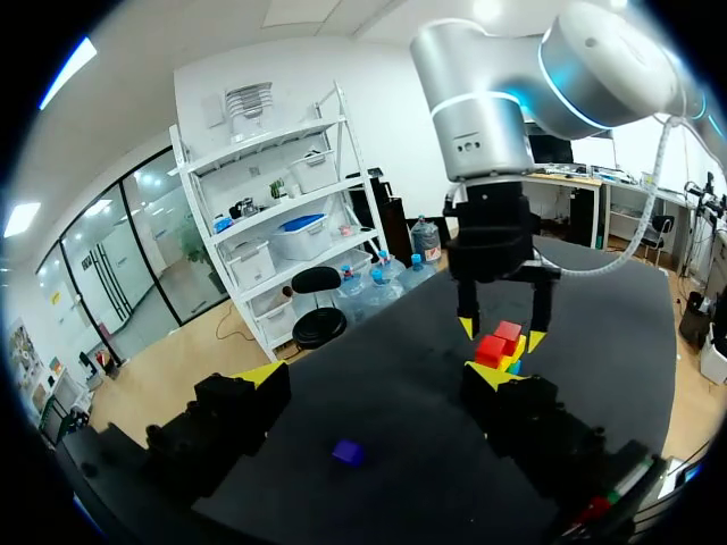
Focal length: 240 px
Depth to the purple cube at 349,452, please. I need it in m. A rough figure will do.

around 0.25 m

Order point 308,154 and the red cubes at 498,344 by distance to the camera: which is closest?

the red cubes at 498,344

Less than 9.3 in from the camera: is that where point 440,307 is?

no

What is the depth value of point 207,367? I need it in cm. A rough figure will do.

around 164 cm

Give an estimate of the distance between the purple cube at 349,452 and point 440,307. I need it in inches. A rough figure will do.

around 14 in

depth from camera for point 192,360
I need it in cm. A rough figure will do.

around 174 cm

